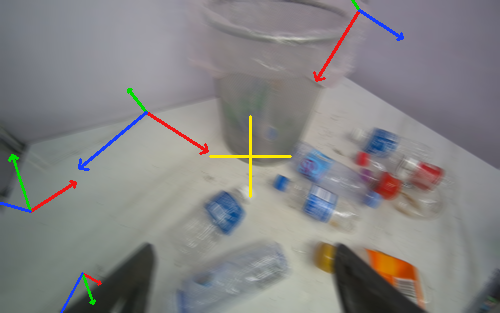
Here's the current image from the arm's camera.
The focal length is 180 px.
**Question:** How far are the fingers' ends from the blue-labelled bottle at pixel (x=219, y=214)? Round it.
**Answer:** The fingertips are 22 cm from the blue-labelled bottle at pixel (x=219, y=214).

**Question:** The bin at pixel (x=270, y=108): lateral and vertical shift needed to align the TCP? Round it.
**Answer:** Translate 5 cm to the right and 1 cm up.

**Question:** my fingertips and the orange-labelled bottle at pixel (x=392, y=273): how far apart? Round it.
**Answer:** I'd put it at 33 cm.

